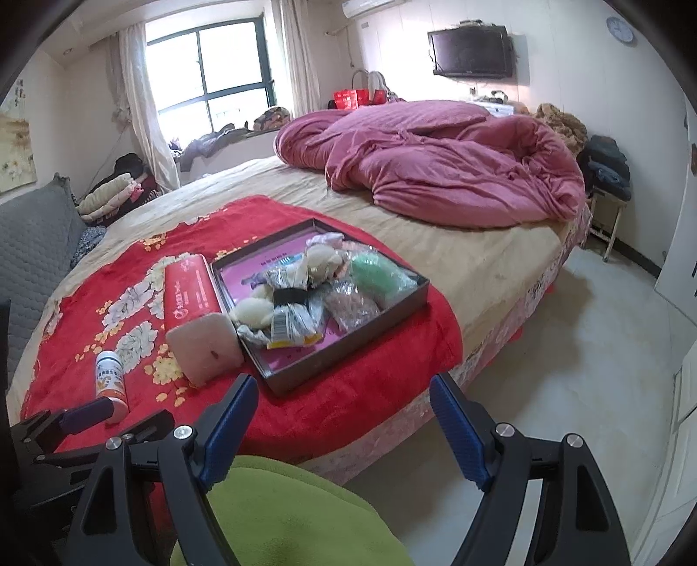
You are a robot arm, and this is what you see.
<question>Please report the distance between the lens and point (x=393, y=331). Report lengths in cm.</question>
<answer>31.2 centimeters</answer>
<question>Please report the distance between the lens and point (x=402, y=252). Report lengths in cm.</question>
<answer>44.4 centimeters</answer>
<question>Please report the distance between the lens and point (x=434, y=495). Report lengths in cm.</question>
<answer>51.5 centimeters</answer>
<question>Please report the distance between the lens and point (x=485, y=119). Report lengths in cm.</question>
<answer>54.3 centimeters</answer>
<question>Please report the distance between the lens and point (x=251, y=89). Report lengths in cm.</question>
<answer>263.3 centimeters</answer>
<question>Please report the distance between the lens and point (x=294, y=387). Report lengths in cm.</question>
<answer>26.8 centimeters</answer>
